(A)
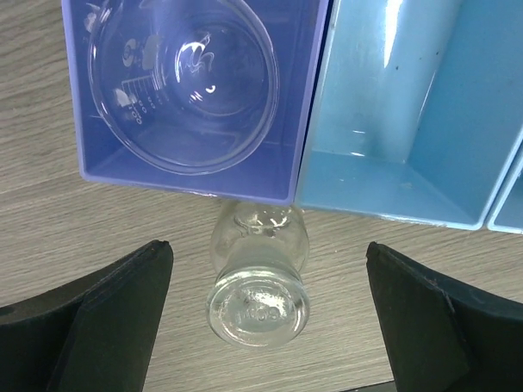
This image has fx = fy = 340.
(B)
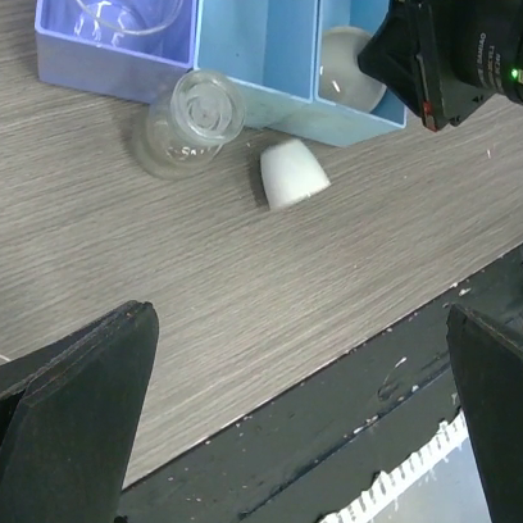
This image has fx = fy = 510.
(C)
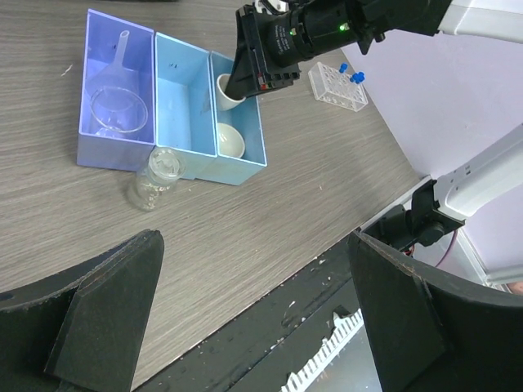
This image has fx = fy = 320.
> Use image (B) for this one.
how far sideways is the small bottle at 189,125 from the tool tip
2 inches to the left
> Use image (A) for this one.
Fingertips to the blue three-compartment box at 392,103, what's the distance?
4 inches
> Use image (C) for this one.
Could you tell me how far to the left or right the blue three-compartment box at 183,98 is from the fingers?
4 inches to the left
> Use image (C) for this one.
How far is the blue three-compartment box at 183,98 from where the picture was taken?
19 inches
